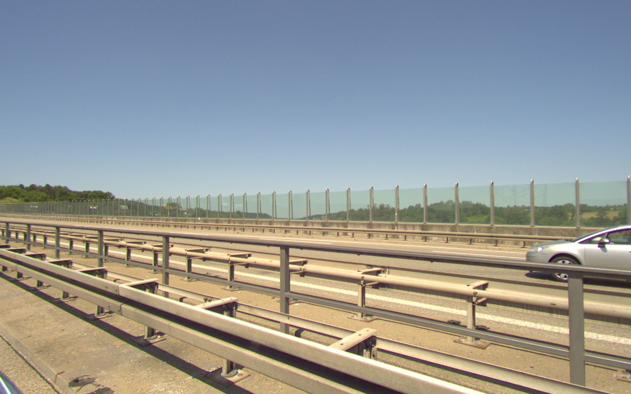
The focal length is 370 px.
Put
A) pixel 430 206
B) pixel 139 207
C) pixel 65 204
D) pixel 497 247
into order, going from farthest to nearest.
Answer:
pixel 65 204 → pixel 139 207 → pixel 430 206 → pixel 497 247

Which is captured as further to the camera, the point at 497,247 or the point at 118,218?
the point at 118,218

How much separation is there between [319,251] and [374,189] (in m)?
11.6

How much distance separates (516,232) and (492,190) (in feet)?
8.69

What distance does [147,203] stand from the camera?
158 ft

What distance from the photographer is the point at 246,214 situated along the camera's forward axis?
35.5 meters

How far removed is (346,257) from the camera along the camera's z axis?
13850 millimetres

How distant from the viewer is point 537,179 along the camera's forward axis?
814 inches

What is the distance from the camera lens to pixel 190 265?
1043cm

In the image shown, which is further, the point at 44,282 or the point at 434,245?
the point at 434,245

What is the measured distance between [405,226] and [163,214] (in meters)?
32.5

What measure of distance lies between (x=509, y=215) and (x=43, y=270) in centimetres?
2186

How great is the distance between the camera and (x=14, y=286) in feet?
21.8

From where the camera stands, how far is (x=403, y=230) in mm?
25188

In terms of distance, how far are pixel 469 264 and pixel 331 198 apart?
693 inches

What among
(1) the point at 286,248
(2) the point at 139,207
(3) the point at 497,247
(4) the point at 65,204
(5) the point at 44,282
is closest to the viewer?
(5) the point at 44,282

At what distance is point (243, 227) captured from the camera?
3362 cm

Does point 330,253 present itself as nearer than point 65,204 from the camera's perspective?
Yes

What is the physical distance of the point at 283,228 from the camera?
3046cm

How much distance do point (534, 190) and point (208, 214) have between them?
29.8m

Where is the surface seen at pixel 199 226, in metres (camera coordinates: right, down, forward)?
(-11.93, 2.92, 38.01)

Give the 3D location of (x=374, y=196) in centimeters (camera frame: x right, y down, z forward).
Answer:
(423, -2, 2694)

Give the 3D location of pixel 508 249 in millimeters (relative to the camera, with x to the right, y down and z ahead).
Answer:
(9867, 2627, 19578)
